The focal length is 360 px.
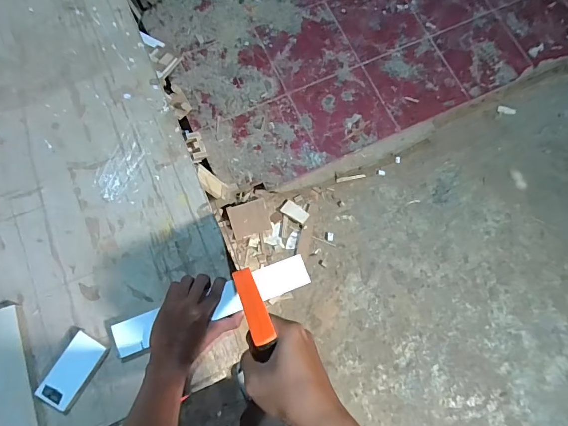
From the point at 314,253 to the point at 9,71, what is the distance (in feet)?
3.105

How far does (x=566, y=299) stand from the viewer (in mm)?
1260

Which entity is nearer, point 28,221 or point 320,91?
point 28,221

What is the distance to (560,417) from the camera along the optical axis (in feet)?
3.820

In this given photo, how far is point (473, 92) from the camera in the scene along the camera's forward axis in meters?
1.289

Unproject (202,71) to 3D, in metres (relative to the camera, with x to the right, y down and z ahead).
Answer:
(-0.287, -0.503, 1.297)

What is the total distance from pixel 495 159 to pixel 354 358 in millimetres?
893

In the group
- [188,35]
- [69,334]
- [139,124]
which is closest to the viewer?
[69,334]

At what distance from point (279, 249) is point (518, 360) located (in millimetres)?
893

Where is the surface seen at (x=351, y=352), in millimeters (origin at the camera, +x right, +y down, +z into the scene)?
(226, 466, 1204)

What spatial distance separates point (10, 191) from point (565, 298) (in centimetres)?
161.9

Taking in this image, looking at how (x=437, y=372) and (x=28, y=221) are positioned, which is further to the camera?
(x=437, y=372)

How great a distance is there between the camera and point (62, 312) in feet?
1.806

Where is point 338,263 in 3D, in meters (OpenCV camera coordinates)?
(0.191, 0.177, 1.269)

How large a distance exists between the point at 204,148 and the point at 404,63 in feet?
2.553

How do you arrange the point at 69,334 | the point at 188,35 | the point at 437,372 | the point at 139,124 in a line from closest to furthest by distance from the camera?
the point at 69,334
the point at 139,124
the point at 437,372
the point at 188,35

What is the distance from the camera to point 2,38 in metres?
0.644

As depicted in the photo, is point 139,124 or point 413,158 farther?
point 413,158

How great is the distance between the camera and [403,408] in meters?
1.165

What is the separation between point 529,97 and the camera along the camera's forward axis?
1357 millimetres

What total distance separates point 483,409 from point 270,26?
1506mm

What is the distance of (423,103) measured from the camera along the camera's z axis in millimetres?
1261

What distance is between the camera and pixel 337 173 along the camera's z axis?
4.089ft
